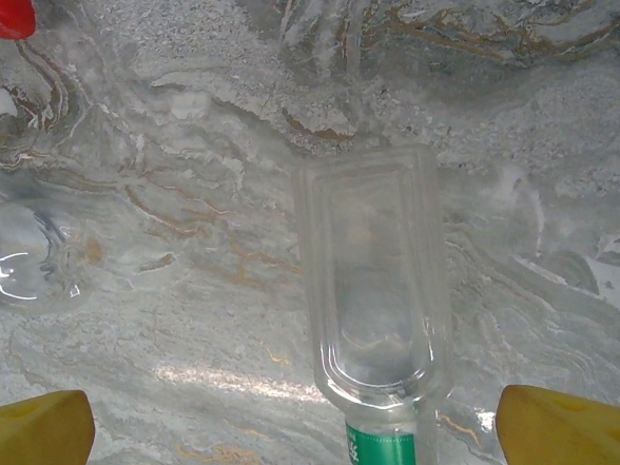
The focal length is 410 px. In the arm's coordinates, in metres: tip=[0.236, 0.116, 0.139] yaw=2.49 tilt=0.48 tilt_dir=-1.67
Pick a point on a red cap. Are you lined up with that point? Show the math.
Red cap: at (0, 16)
Spot straight below the gripper: (358, 312)
Offset right in the image ≈ -0.176 m
Offset up in the image ≈ 0.156 m
Image right, in the arm's axes = (cos(yaw), sin(yaw)) = (cos(2.49), sin(2.49)) = (-0.795, 0.606)
Image up, in the arm's axes = (-sin(yaw), cos(yaw)) = (-0.606, -0.795)
Move = offset right × image right + offset up × image up = -0.176 × (-0.795, 0.606) + 0.156 × (-0.606, -0.795) = (0.045, -0.231) m
Target = tip + move = (0.236, 0.116) + (0.045, -0.231) = (0.281, -0.115) m
Length of the move = √(0.045² + (-0.231)²) = 0.235 m
Lined up (within 0.02 m)? 0.235 ≥ 0.02, so no
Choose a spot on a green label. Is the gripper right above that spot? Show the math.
Green label: at (385, 453)
Spot straight below the gripper: (358, 312)
Offset right in the image ≈ 0.015 m
Offset up in the image ≈ -0.049 m
Image right, in the arm's axes = (cos(yaw), sin(yaw)) = (cos(2.49), sin(2.49)) = (-0.795, 0.606)
Image up, in the arm's axes = (-sin(yaw), cos(yaw)) = (-0.606, -0.795)
Move = offset right × image right + offset up × image up = 0.015 × (-0.795, 0.606) + (-0.049) × (-0.606, -0.795) = (0.018, 0.048) m
Target = tip + move = (0.236, 0.116) + (0.018, 0.048) = (0.254, 0.164) m
Length of the move = √(0.018² + 0.048²) = 0.051 m
Lined up (within 0.02 m)? 0.051 ≥ 0.02, so no
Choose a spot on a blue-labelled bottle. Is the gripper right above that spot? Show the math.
Blue-labelled bottle: at (5, 254)
Spot straight below the gripper: (358, 312)
Offset right in the image ≈ -0.183 m
Offset up in the image ≈ 0.034 m
Image right, in the arm's axes = (cos(yaw), sin(yaw)) = (cos(2.49), sin(2.49)) = (-0.795, 0.606)
Image up, in the arm's axes = (-sin(yaw), cos(yaw)) = (-0.606, -0.795)
Move = offset right × image right + offset up × image up = -0.183 × (-0.795, 0.606) + 0.034 × (-0.606, -0.795) = (0.125, -0.138) m
Target = tip + move = (0.236, 0.116) + (0.125, -0.138) = (0.361, -0.022) m
Length of the move = √(0.125² + (-0.138)²) = 0.186 m
Lined up (within 0.02 m)? 0.186 ≥ 0.02, so no
